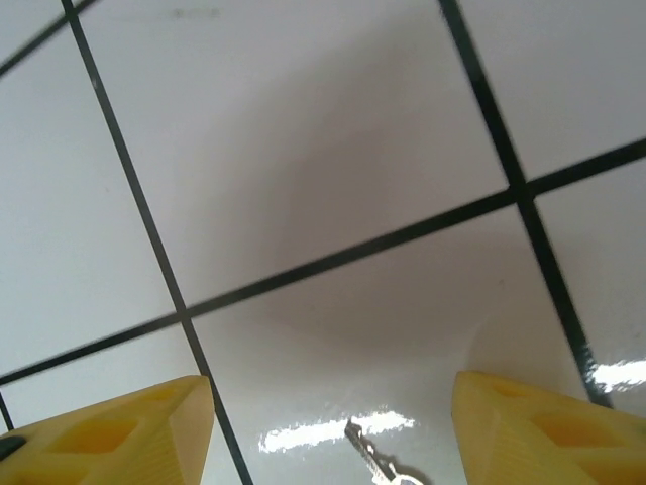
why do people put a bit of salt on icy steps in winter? salt lowers the freezing point of water, so it helps the ice melt and makes the steps less slippery.
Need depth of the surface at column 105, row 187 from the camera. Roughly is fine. Around 13 centimetres
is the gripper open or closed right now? it's open
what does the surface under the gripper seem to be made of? it looks like glossy pale tiles with dark grout lines between them.
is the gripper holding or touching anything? no, there's nothing between its fingers.
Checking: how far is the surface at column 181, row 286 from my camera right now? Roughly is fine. Around 12 centimetres
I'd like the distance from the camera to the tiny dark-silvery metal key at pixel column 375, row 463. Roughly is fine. Around 11 centimetres
